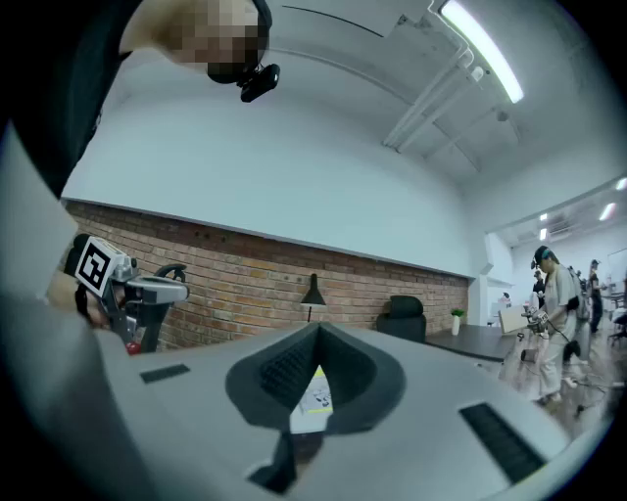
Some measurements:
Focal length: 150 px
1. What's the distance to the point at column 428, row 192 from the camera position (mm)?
~1492 mm.
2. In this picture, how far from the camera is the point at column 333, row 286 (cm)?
~103.8 cm.
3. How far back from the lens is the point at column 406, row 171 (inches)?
~55.9 in.
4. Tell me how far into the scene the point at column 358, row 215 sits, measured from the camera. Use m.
~1.059 m.
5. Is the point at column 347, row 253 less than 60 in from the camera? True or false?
True.
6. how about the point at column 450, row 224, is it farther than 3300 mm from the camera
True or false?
False.
